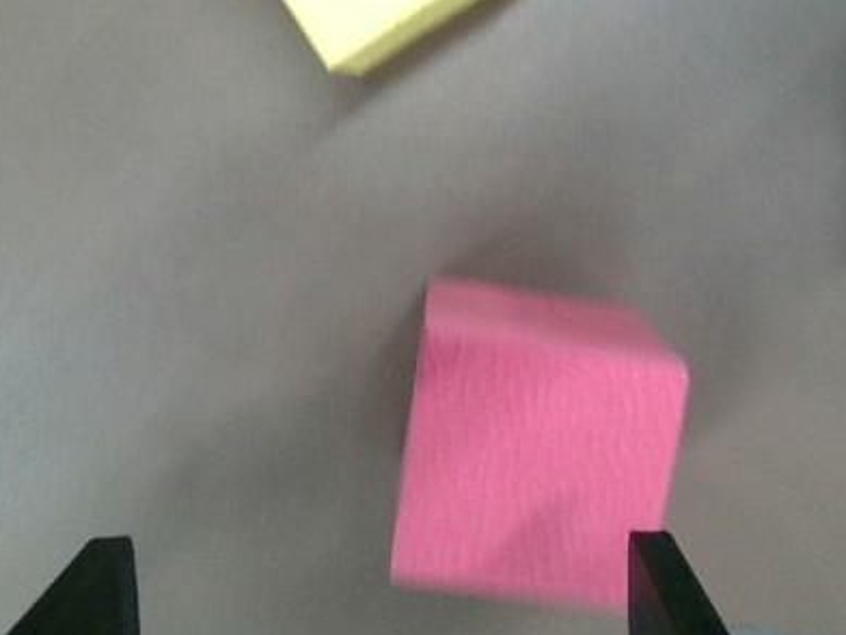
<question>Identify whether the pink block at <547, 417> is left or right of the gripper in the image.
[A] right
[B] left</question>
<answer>[A]</answer>
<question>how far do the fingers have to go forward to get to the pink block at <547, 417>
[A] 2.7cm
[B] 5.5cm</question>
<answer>[A]</answer>
